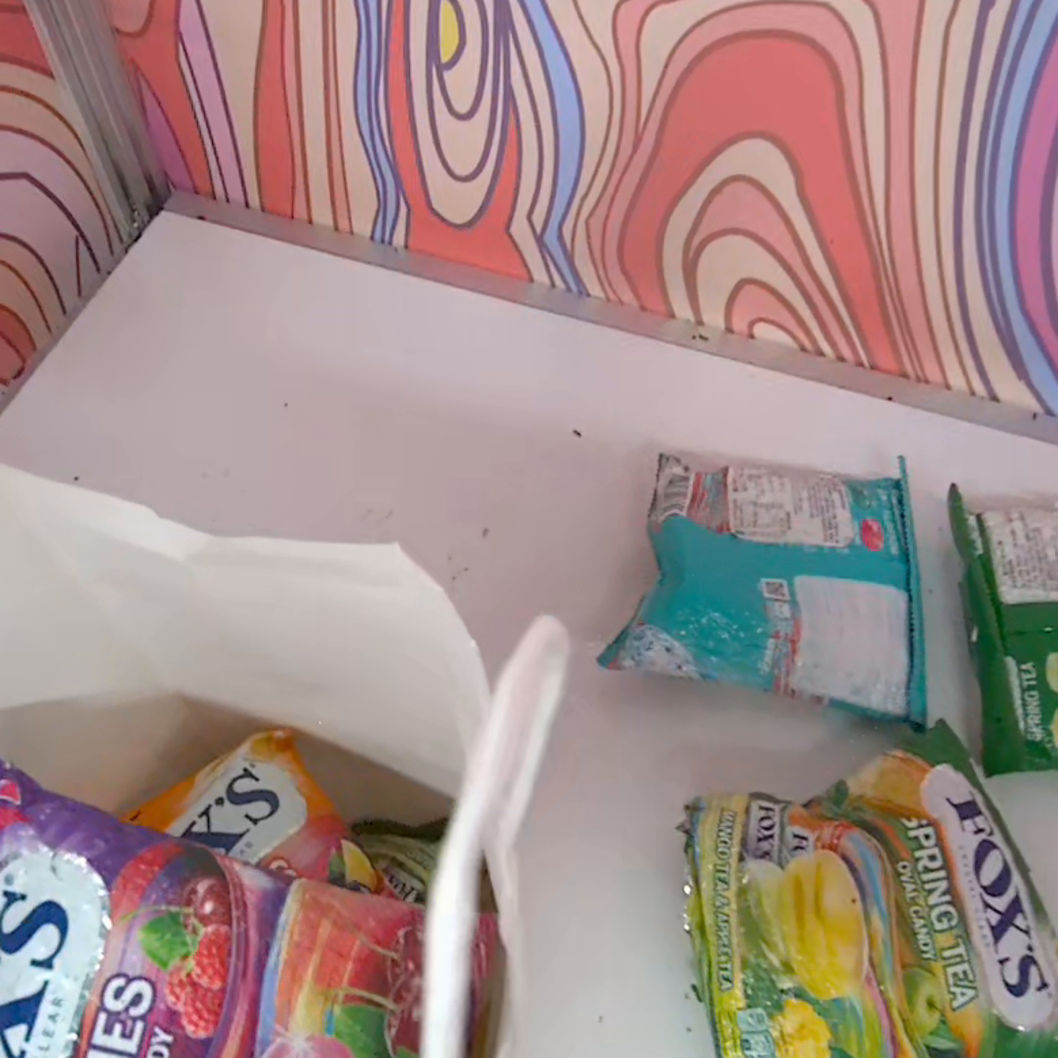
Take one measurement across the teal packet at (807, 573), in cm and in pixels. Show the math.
Actual size ~ 12.9 cm
Endpoints: (653, 546), (919, 594)
Apparent size = sqrt((919 - 653)**2 + (594 - 546)**2) = 270 px
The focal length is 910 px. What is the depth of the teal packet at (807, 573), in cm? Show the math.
Depth = focal length * actual size / apparent size = 910 * 12.9 / 270 = 43.5 cm
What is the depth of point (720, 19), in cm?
45.9
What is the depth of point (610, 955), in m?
0.40
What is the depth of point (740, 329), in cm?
58.6
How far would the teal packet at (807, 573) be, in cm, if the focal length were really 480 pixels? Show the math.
Depth = focal length * actual size / apparent size = 480 * 12.9 / 270 = 22.9 cm
